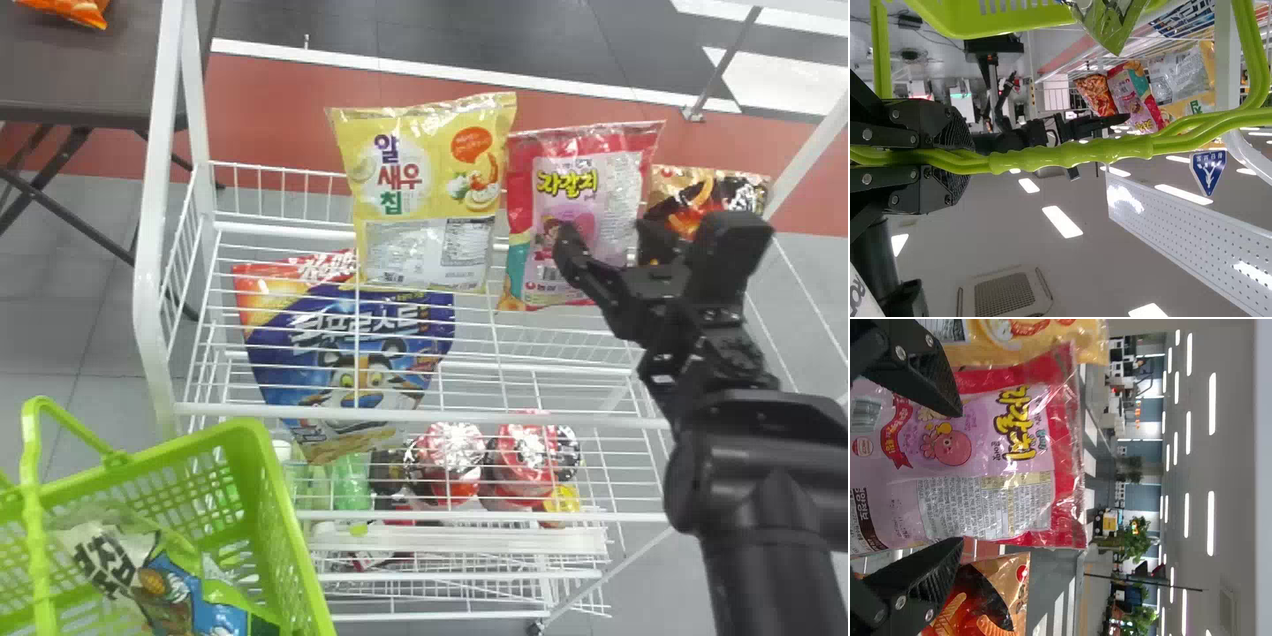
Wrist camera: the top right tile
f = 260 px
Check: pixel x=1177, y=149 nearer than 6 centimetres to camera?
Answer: nope
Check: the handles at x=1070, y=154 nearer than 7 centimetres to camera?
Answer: nope
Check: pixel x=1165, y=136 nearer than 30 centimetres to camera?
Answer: yep
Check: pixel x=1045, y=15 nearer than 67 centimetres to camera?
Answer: yep
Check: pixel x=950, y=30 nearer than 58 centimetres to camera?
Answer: yep
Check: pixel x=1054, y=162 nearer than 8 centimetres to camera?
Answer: nope
